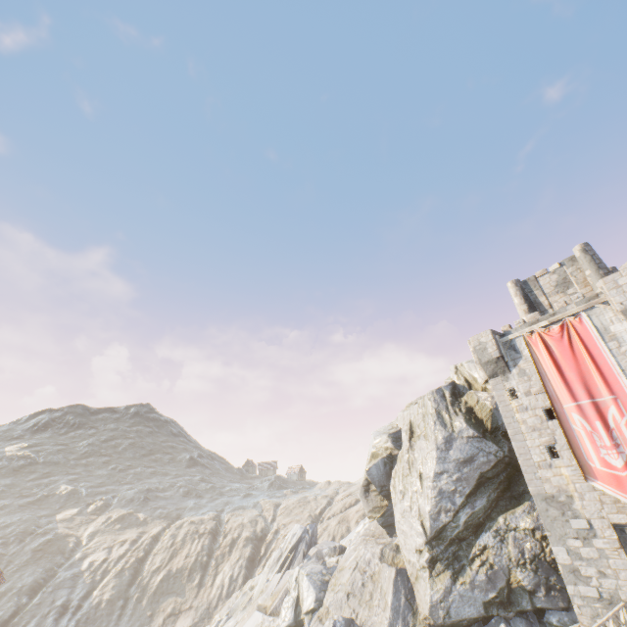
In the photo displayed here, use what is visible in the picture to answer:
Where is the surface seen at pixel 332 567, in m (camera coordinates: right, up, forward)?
(1.83, -24.38, 30.06)

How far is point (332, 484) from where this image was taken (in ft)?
250

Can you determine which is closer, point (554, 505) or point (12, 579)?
point (554, 505)

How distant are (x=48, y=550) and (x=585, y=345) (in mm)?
68951

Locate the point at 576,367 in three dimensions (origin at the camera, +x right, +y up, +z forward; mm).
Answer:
(13897, -2873, 16562)

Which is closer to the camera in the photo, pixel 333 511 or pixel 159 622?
pixel 159 622

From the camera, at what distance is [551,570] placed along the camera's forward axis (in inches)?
665

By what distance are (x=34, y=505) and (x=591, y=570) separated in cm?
8373

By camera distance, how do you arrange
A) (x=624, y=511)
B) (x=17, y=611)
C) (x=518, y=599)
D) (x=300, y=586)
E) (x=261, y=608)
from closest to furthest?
(x=624, y=511) → (x=518, y=599) → (x=300, y=586) → (x=261, y=608) → (x=17, y=611)

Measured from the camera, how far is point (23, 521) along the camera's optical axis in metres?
52.5

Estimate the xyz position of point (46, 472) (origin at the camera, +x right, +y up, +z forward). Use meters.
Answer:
(-62.91, -37.51, 73.88)

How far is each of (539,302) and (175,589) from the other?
52597mm

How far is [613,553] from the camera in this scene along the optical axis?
1414 cm

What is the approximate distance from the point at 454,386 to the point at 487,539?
34.1 ft

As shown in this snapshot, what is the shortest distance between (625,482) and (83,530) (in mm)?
71668

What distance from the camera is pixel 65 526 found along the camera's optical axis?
174 feet

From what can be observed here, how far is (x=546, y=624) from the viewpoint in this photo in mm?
16891

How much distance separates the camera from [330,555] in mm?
31906

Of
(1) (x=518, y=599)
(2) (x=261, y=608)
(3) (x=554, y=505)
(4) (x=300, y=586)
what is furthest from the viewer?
(2) (x=261, y=608)

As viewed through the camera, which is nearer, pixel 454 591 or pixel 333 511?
pixel 454 591

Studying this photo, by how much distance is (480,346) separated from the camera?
20797 millimetres

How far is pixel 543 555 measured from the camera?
56.6 ft

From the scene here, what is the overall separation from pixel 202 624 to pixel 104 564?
19116mm
